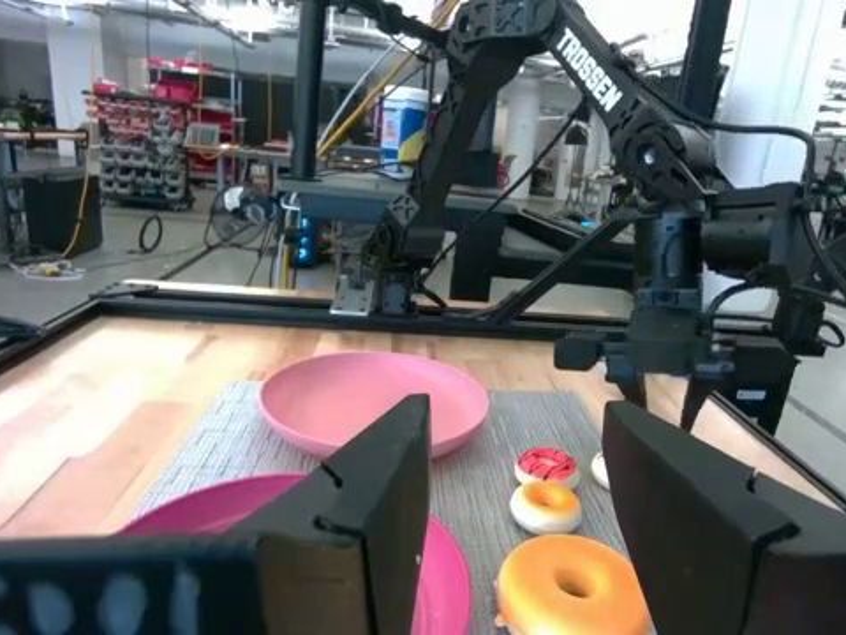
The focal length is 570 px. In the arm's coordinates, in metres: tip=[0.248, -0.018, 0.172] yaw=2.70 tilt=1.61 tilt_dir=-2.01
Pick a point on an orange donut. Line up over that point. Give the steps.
Orange donut: at (571, 591)
Where the gripper would land: below the picture
Gap right in the picture: about 0.060 m
Gap up in the picture: about 0.149 m
Picture right, in the arm's axes = (cos(yaw), sin(yaw)) = (cos(2.70), sin(2.70)) = (-0.904, 0.427)
Picture up, in the arm's axes = (-sin(yaw), cos(yaw)) = (-0.427, -0.904)
Move = gap right * picture right + gap up * picture up = 0.060 * (-0.904, 0.427) + 0.149 * (-0.427, -0.904) = (-0.118, -0.109) m
Target = tip + move = (0.248, -0.018) + (-0.118, -0.109) = (0.130, -0.127) m
Length of the move = sqrt((-0.118)^2 + (-0.109)^2) = 0.161 m
Lined up to begin with (within 0.02 m)? 0.161 >= 0.02, so no
